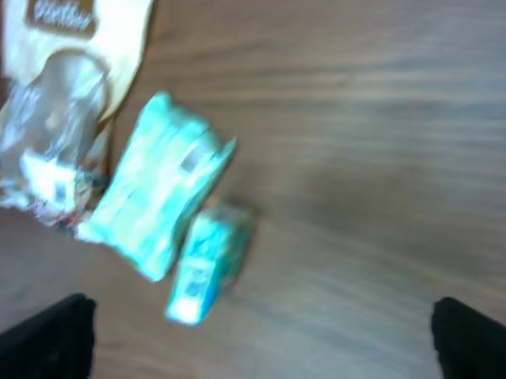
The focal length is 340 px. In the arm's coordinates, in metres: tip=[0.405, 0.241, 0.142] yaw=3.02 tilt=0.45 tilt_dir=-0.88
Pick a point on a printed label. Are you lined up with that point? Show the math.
Printed label: pixel (65, 16)
Going straight down, the gripper lands at: (345, 214)
Offset right in the image ≈ -0.222 m
Offset up in the image ≈ 0.148 m
Image right, in the arm's axes = (cos(yaw), sin(yaw)) = (cos(3.02), sin(3.02)) = (-0.993, 0.121)
Image up, in the arm's axes = (-sin(yaw), cos(yaw)) = (-0.121, -0.993)
Move = offset right · image right + offset up · image up = -0.222 · (-0.993, 0.121) + 0.148 · (-0.121, -0.993) = (0.203, -0.174) m
Target = tip + move = (0.405, 0.241) + (0.203, -0.174) = (0.608, 0.067) m
Distance to move = √(0.203² + (-0.174)²) = 0.267 m
Lined up (within 0.02 m)? 0.267 ≥ 0.02, so no
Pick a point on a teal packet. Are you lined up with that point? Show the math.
Teal packet: pixel (210, 261)
Going straight down, the gripper lands at: (345, 214)
Offset right in the image ≈ -0.076 m
Offset up in the image ≈ -0.026 m
Image right, in the arm's axes = (cos(yaw), sin(yaw)) = (cos(3.02), sin(3.02)) = (-0.993, 0.121)
Image up, in the arm's axes = (-sin(yaw), cos(yaw)) = (-0.121, -0.993)
Move = offset right · image right + offset up · image up = -0.076 · (-0.993, 0.121) + (-0.026) · (-0.121, -0.993) = (0.079, 0.017) m
Target = tip + move = (0.405, 0.241) + (0.079, 0.017) = (0.484, 0.258) m
Distance to move = √(0.079² + 0.017²) = 0.081 m
Lined up (within 0.02 m)? 0.081 ≥ 0.02, so no
